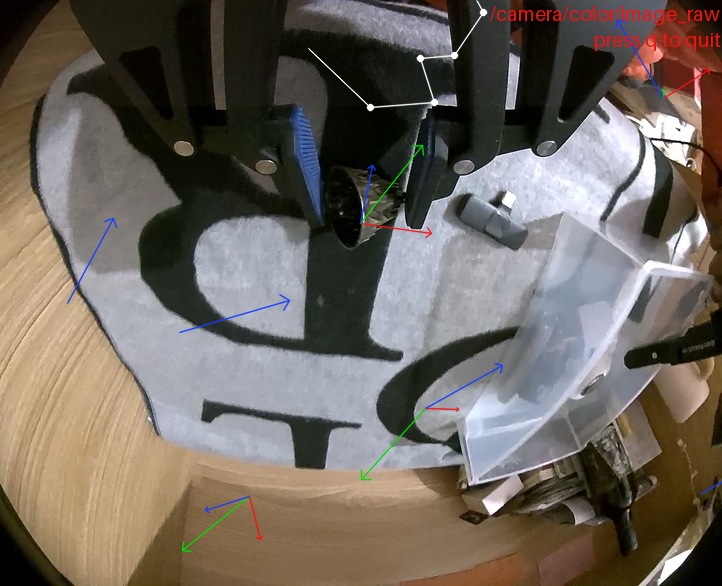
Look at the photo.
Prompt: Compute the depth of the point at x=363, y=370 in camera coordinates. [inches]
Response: Approximately 8.1 in

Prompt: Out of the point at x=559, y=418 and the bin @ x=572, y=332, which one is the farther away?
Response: The point at x=559, y=418

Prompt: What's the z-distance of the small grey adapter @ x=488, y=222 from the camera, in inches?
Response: Approximately 5.1 in

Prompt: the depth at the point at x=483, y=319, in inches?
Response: Approximately 7.1 in

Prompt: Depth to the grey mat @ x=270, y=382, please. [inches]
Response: Approximately 8.3 in

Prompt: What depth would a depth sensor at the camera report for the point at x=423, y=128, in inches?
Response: Approximately 2.9 in

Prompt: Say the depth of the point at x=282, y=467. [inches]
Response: Approximately 14.0 in

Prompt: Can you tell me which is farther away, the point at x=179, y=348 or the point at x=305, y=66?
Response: The point at x=179, y=348

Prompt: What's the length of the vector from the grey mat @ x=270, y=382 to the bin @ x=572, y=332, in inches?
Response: Approximately 8.7 in

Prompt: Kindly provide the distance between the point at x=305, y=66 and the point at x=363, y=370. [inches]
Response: Approximately 7.8 in

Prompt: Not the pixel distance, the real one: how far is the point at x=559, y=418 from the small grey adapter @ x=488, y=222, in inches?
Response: Approximately 12.0 in

